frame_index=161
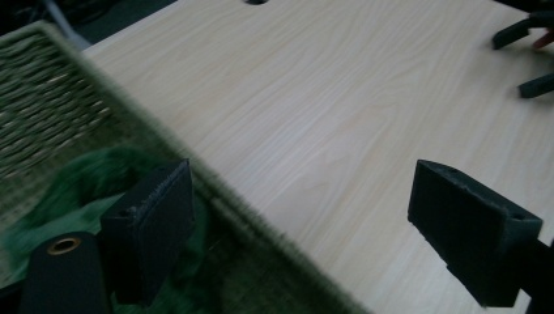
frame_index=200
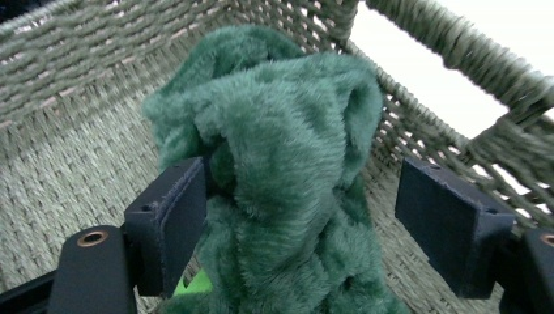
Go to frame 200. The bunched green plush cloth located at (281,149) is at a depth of 11.4 centimeters.
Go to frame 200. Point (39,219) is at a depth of 19.9 centimeters.
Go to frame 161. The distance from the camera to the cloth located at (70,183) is 21.2 centimeters.
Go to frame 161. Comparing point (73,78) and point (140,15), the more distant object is point (140,15).
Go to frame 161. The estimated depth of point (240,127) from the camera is 31.6 centimeters.
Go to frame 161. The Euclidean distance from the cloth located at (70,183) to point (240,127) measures 16.4 centimeters.
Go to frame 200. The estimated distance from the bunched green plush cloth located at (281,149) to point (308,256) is 5.4 centimeters.
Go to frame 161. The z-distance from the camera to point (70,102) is 26.5 centimeters.
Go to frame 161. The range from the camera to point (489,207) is 6.6 centimeters.
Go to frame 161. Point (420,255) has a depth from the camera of 24.6 centimeters.
